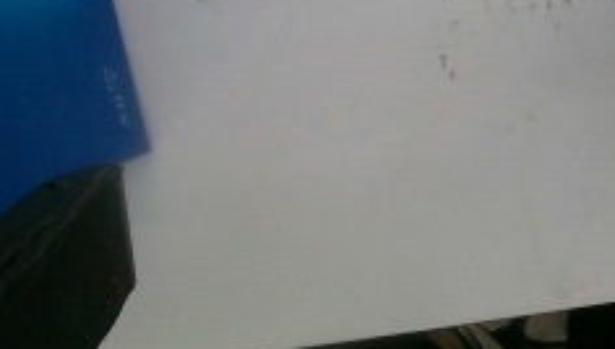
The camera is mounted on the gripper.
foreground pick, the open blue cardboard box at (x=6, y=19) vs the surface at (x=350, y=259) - The open blue cardboard box at (x=6, y=19).
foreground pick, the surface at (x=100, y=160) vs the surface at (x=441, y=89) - The surface at (x=100, y=160).
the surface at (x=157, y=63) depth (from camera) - 334 mm.
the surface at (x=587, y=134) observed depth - 323 mm.
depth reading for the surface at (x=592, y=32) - 311 mm.
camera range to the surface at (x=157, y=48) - 332 mm.
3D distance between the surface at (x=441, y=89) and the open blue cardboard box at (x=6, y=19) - 222 mm.
